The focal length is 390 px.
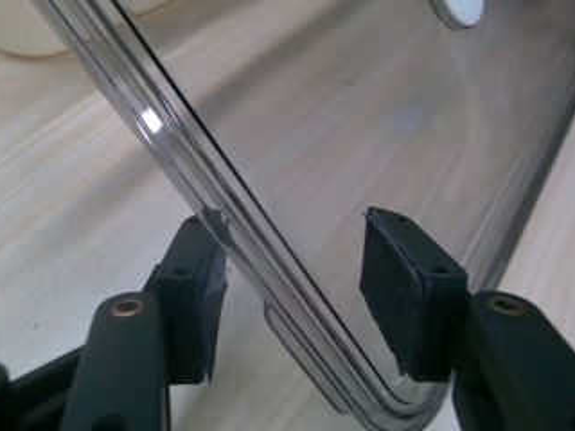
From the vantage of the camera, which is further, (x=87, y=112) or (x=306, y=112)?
(x=306, y=112)

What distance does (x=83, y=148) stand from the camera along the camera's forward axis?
0.152m

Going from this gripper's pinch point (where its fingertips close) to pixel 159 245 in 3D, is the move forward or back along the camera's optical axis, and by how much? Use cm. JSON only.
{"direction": "forward", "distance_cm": 2.8}

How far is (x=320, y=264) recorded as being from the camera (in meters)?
0.154

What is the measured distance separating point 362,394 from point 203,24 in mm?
188

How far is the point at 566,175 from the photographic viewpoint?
0.698ft

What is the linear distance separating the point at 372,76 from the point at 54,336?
0.628 ft

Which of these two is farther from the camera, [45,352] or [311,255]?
[311,255]

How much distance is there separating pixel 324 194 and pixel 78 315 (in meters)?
0.106

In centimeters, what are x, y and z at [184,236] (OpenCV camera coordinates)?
(-2.4, 0.5, 8.9)

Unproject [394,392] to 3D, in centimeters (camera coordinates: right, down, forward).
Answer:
(3.7, 6.2, 13.9)

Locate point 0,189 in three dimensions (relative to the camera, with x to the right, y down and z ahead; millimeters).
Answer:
(-106, -10, 136)

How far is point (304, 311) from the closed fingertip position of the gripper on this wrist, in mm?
32

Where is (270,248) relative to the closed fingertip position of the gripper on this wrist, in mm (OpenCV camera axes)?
(-7, 5, 33)

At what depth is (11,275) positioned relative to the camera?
124 millimetres

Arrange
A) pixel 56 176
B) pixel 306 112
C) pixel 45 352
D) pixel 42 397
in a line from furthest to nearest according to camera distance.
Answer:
pixel 306 112 → pixel 56 176 → pixel 45 352 → pixel 42 397

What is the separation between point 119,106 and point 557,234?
20.9 centimetres

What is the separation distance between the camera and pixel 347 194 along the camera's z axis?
0.570 feet

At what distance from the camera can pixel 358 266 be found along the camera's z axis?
0.158 meters

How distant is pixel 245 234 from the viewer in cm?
14.1

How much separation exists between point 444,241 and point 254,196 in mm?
85

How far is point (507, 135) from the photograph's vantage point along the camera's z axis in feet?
0.712

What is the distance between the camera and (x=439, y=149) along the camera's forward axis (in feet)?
0.656

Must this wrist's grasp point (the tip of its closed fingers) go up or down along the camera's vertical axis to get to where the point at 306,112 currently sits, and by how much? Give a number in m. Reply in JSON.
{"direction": "up", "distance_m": 0.058}

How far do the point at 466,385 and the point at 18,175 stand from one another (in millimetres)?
157

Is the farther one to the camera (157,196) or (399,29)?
(399,29)

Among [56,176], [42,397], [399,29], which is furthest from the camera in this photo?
[399,29]
